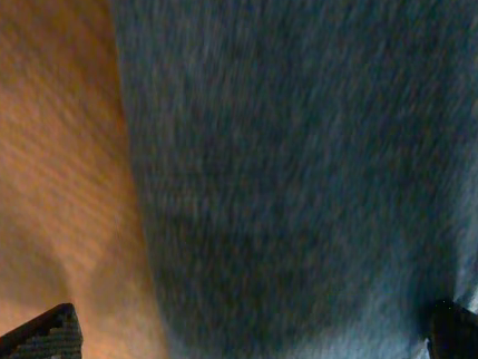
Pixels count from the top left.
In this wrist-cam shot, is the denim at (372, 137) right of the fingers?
Yes
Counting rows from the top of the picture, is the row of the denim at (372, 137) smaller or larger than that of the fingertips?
Smaller
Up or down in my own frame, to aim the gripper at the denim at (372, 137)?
Up
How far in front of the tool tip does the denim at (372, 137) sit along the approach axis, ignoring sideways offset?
Approximately 25 millimetres
